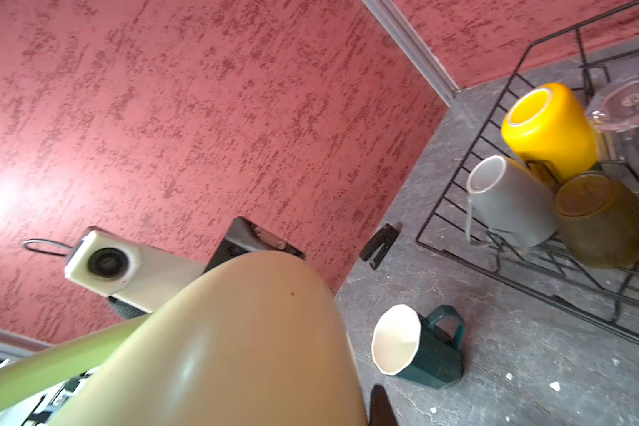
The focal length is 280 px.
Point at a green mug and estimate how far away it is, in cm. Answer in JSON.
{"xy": [416, 353], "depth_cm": 32.3}
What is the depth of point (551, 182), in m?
0.37
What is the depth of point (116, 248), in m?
0.19
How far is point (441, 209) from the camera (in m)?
0.58
